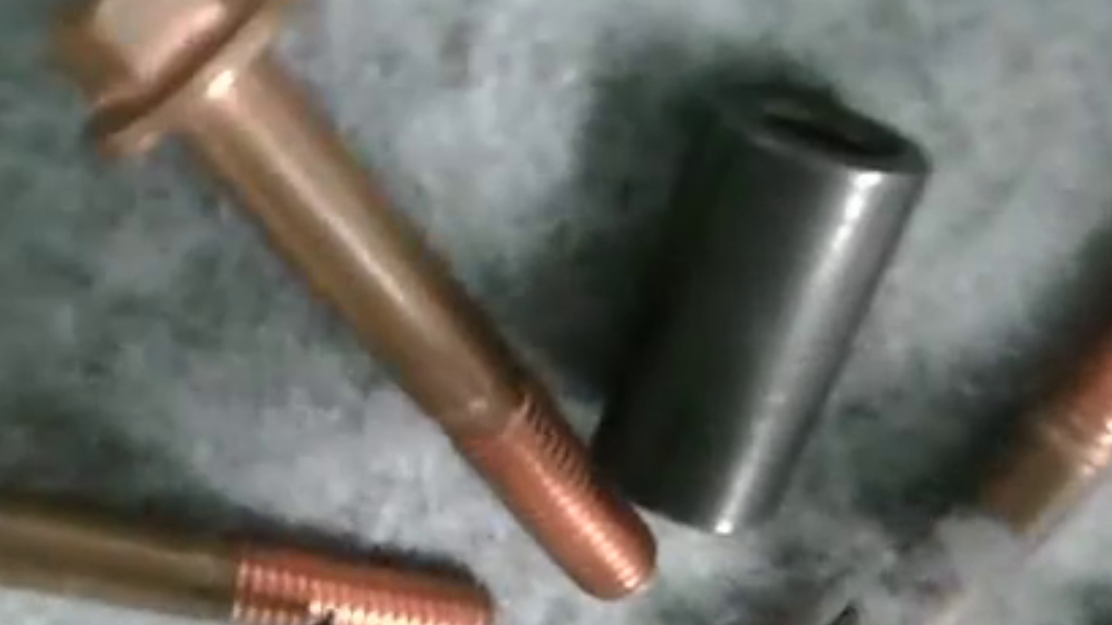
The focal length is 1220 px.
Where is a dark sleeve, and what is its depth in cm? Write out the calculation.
Location: (757, 311)
Opposite edges: (655, 513), (834, 107)
Apparent size = √((834 - 655)² + (513 - 107)²) = 444 px
Physical size ≈ 3.6 cm
Depth = focal length · physical size / apparent size = 1220 · 3.6 / 444 = 9.9 cm
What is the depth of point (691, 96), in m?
0.099
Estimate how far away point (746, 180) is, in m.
0.093
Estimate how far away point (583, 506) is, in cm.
11.3
